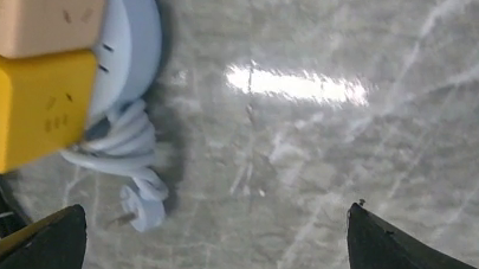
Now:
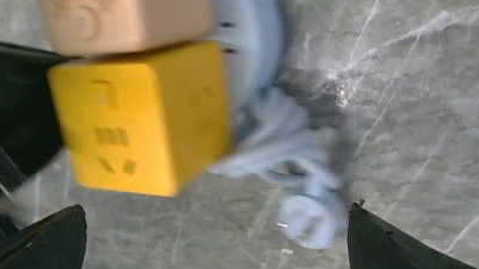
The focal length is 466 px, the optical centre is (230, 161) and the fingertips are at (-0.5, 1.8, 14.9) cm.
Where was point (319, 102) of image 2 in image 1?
[354, 144]
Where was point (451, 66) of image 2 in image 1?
out of view
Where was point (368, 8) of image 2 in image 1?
[406, 56]
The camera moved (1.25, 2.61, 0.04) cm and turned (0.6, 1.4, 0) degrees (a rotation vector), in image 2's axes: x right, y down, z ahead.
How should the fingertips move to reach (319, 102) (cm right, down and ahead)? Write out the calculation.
Match in image 1: (354, 144)
Lens distortion: small
Corrected for the turn = (354, 144) rotated by (-0.6, -1.4, 0) degrees = (342, 149)
Disparity in y = 149 − 102 = 47 px
Pixels from centre = 149 − 161 = -12 px
Depth = (focal length × move down − pixels from centre × move ahead) ÷ disparity = (466 × 2.61 − (-12) × 0.04) ÷ 47 = (1216.26 − (-0.48)) ÷ 47 = 1216.74 ÷ 47 = 25.9 cm
Right of the camera = (x − centre x) × depth ÷ focal length = (319 − 230) × 25.9 ÷ 466 = 4.9 cm
Down from the camera = (y − centre y) × depth ÷ focal length = (102 − 161) × 25.9 ÷ 466 = -3.3 cm
Offset = (right, down, depth) − fingertips = (4.9, -3.3, 25.9) − (-0.5, 1.8, 14.9) = (5.4, -5.1, 11.0) cm
Would the fingertips close on that exact spot? no
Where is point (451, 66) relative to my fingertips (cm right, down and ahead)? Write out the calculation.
Match in image 1: out of view, so can't triangulate
Depth ≈ 22.5 cm
Right of the camera = (x − centre x) × depth ÷ focal length = (451 − 230) × 22.5 ÷ 466 = 10.7 cm
Down from the camera = (y − centre y) × depth ÷ focal length = (66 − 161) × 22.5 ÷ 466 = -4.6 cm
Offset = (right, down, depth) − fingertips = (10.7, -4.6, 22.5) − (-0.5, 1.8, 14.9) = (11.2, -6.4, 7.6) cm
Would the fingertips close on that exact spot? no
